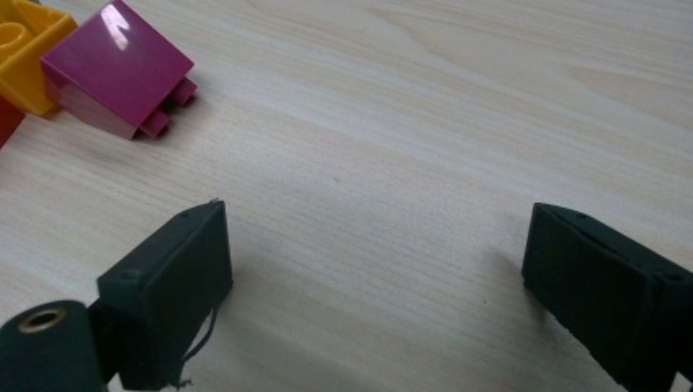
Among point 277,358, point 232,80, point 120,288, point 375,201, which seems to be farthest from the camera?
point 232,80

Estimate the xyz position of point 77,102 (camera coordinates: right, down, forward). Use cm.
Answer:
(-8.6, -3.1, 11.4)

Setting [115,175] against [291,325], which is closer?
[291,325]

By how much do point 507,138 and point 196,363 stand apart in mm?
122

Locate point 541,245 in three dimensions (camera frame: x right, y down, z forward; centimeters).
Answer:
(4.7, 1.2, 8.4)

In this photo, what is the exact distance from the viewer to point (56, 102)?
0.123m

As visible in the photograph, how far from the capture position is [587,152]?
0.124 meters

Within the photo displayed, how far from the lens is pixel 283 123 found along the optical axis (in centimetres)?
12.9

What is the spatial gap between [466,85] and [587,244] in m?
0.086

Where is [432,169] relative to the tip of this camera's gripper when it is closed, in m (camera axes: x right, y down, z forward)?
(0.021, -0.018, 0.009)

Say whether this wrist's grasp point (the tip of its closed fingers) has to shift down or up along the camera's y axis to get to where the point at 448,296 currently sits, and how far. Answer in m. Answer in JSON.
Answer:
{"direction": "down", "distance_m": 0.020}

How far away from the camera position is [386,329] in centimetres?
9.6

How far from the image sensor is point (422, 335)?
3.77 inches

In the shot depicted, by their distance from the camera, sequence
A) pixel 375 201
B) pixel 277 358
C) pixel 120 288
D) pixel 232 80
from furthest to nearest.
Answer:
pixel 232 80
pixel 375 201
pixel 277 358
pixel 120 288

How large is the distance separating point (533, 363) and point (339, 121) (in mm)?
96

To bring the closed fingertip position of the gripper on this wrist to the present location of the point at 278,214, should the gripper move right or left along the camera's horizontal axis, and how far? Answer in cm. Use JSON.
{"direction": "left", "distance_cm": 3.0}

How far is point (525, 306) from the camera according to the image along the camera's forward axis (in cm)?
10.0

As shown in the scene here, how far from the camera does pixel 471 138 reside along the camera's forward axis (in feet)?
0.417

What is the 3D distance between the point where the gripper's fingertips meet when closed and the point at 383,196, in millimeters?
10

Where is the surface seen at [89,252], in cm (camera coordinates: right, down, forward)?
(-7.7, 1.7, 10.5)

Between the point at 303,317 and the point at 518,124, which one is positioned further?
the point at 518,124

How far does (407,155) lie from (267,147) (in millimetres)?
49

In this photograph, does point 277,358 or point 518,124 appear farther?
point 518,124

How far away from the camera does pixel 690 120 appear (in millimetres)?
131

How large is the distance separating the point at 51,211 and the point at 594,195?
17.6cm

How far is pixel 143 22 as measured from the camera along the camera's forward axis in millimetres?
115

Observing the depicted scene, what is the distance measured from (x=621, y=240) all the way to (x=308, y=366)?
77 mm
